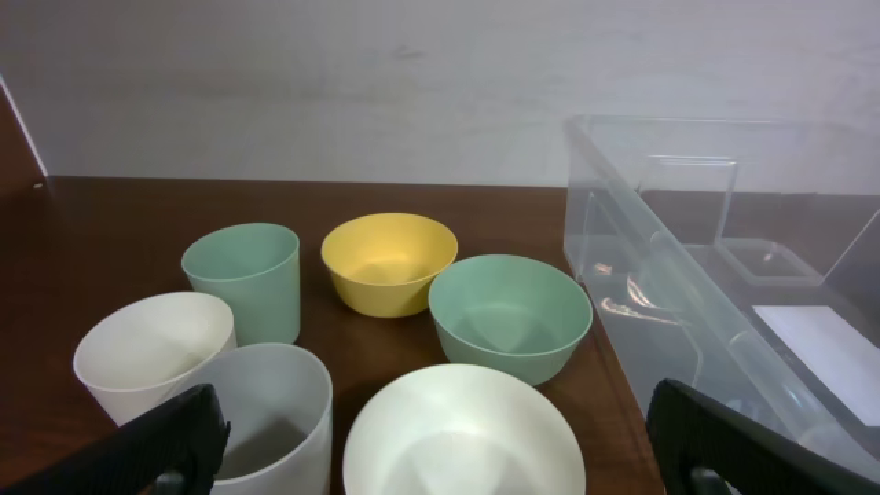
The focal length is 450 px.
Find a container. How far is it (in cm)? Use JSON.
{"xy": [512, 311], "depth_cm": 38.7}
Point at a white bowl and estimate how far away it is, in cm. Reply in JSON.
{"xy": [459, 433], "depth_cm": 27.4}
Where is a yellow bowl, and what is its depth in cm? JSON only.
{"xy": [389, 249], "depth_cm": 44.7}
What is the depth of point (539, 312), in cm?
37.6
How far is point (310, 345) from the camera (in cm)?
35.3
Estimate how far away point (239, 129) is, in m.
0.595
